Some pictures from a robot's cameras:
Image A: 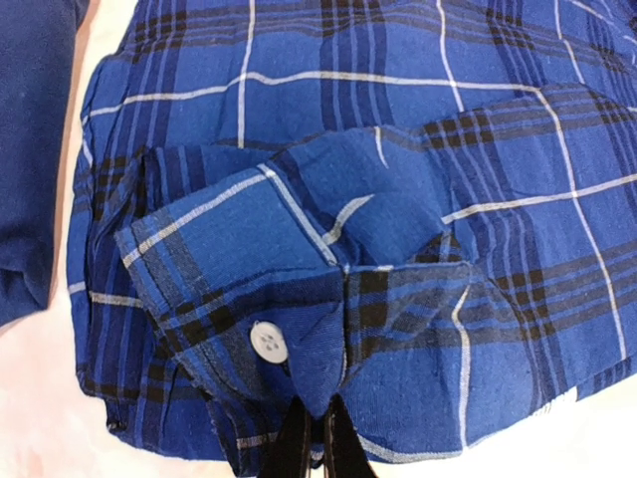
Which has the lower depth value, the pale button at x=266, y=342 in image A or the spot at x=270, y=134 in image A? Looks like the pale button at x=266, y=342 in image A.
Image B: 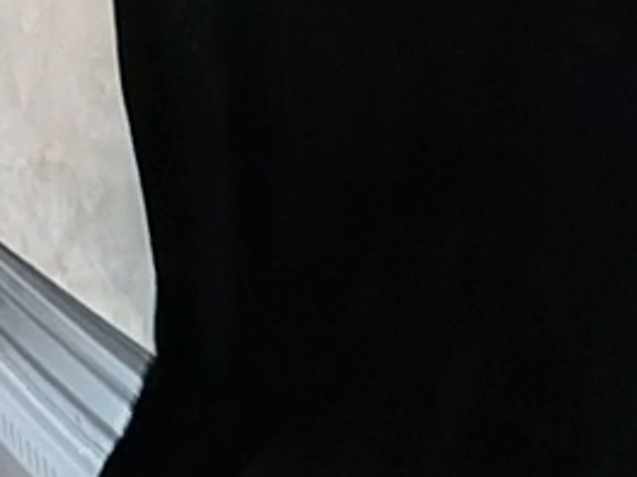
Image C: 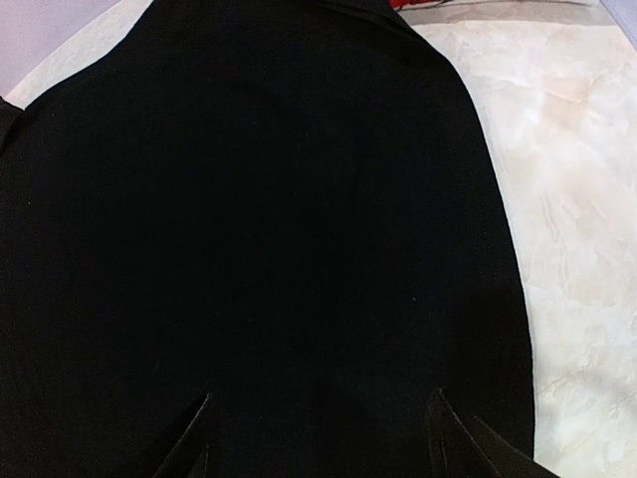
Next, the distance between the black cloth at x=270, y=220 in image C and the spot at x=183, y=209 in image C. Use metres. I get 0.060 m.
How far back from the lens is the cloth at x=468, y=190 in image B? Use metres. It's about 0.203 m away.
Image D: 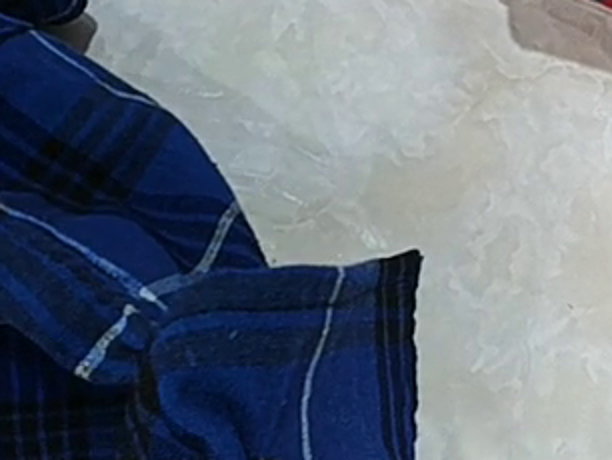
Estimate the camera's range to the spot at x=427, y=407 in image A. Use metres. I'd estimate 0.096 m.
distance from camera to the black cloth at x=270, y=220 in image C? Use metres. 0.181 m from the camera.
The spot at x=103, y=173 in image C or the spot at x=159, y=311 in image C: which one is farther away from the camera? It would be the spot at x=103, y=173 in image C.
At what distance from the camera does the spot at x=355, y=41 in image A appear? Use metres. Looks like 0.170 m.
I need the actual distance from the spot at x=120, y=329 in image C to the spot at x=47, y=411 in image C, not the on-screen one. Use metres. It's about 0.139 m.
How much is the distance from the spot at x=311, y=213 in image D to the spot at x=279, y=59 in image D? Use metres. 0.085 m
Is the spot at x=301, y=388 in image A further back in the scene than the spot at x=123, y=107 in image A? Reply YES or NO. NO.
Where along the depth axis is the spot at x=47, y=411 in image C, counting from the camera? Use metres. It's about 0.202 m away.
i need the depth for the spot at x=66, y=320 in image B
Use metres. It's about 0.398 m away.
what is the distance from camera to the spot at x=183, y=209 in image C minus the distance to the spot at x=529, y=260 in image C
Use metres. Just about 0.049 m.
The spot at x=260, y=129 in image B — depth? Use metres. It's 0.255 m away.
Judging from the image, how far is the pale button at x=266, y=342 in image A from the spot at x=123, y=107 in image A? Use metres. Approximately 0.154 m.
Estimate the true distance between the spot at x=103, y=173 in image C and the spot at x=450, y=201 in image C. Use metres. Close to 0.244 m.
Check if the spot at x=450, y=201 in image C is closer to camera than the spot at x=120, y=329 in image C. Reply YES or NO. YES.
